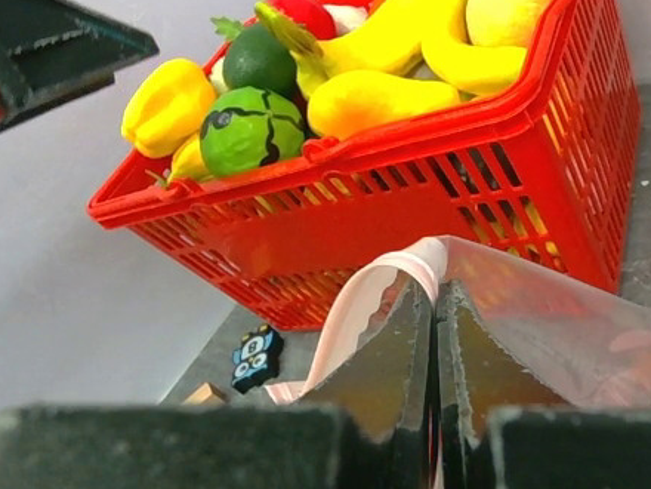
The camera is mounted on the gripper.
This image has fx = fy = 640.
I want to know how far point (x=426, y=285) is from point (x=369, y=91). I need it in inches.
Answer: approximately 14.1 inches
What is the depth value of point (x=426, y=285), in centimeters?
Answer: approximately 13.1 centimeters
